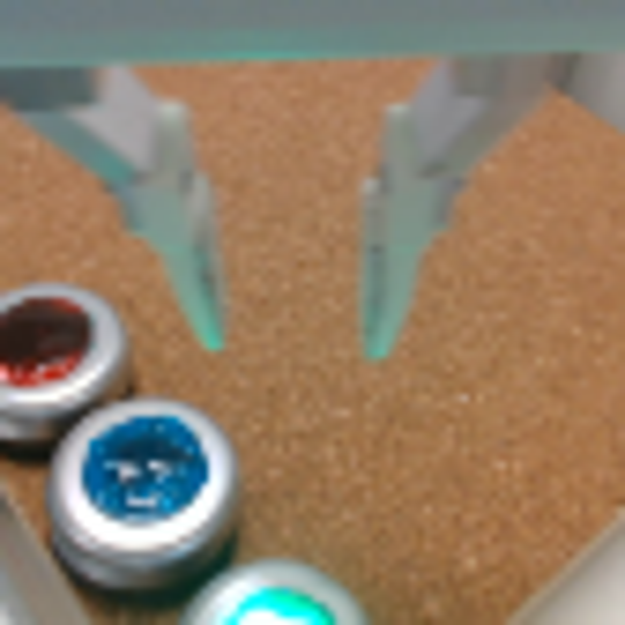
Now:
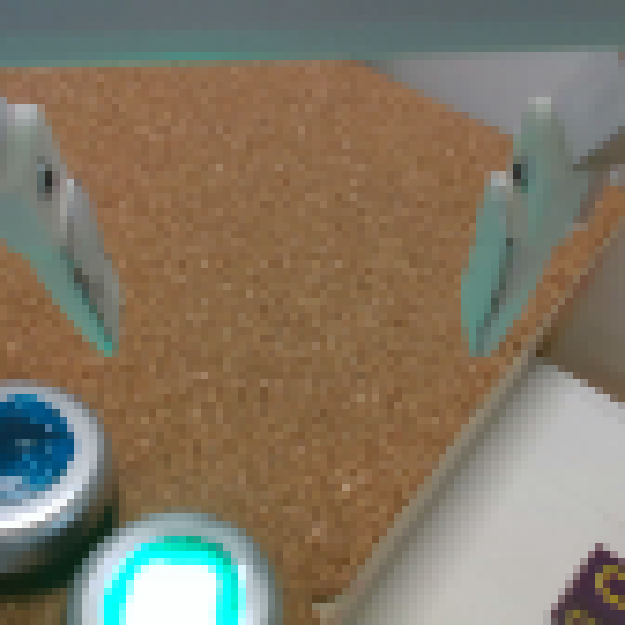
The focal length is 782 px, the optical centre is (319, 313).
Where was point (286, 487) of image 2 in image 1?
[408, 550]
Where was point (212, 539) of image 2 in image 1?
[321, 599]
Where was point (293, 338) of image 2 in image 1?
[441, 389]
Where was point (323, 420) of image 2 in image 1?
[458, 484]
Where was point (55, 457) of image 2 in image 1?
[189, 480]
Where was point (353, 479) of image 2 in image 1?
[480, 556]
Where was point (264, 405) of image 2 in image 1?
[399, 456]
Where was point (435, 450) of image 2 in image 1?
[574, 541]
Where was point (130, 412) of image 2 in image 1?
[266, 439]
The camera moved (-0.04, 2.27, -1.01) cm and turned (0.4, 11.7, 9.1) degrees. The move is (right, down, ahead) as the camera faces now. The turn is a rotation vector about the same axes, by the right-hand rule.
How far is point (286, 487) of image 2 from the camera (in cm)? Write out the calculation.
In image 1: (408, 550)
Lens distortion: small
With the camera's turn undone = (408, 550) rotated by (-0.4, -11.7, -9.1) degrees = (285, 550)
Shift in y = 550 − 487 = 63 px
Pixels from centre = 550 − 313 = 237 px
Depth = (focal length × move down − pixels from centre × move ahead) / shift = (782 × 2.27 − 237 × (-1.01)) / 63 = (1775.14 − (-239.37)) / 63 = 2014.51 / 63 = 32.0 cm
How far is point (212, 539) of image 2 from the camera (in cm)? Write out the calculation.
In image 1: (321, 599)
Lens distortion: small
With the camera's turn undone = (321, 599) rotated by (-0.4, -11.7, -9.1) degrees = (207, 618)
Shift in y = 618 − 539 = 79 px
Pixels from centre = 618 − 313 = 305 px
Depth = (focal length × move down − pixels from centre × move ahead) / shift = (782 × 2.27 − 305 × (-1.01)) / 79 = (1775.14 − (-308.05)) / 79 = 2083.19 / 79 = 26.4 cm
